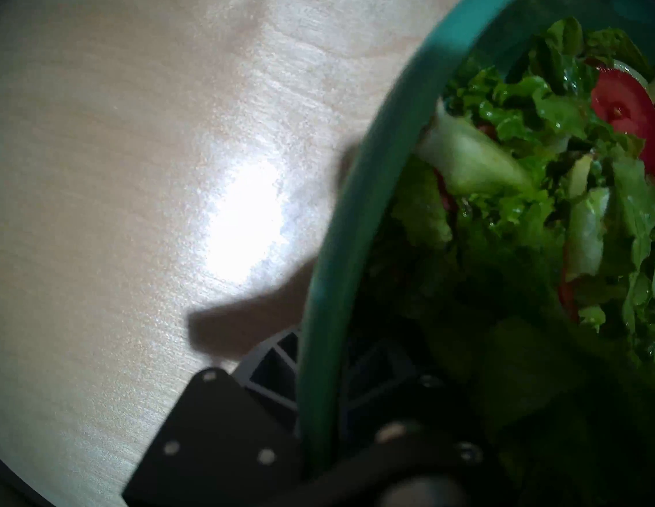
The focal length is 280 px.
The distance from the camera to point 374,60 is 11 cm.
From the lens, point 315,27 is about 11 cm away.
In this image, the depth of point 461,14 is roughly 5 cm.
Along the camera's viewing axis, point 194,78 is 11 cm out.
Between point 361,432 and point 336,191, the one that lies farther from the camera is point 336,191.
